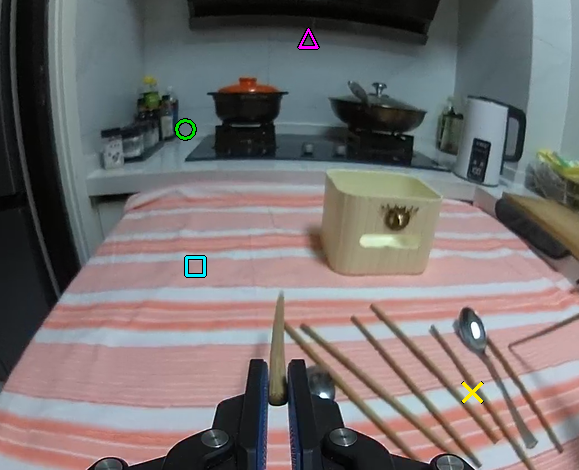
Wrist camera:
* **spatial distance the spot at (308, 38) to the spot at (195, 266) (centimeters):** 108.5
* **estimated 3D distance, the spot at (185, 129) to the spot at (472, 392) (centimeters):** 130.9
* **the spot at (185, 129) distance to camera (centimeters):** 129.9
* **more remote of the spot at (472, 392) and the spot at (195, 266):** spot at (195, 266)
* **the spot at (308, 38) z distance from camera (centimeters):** 118.4
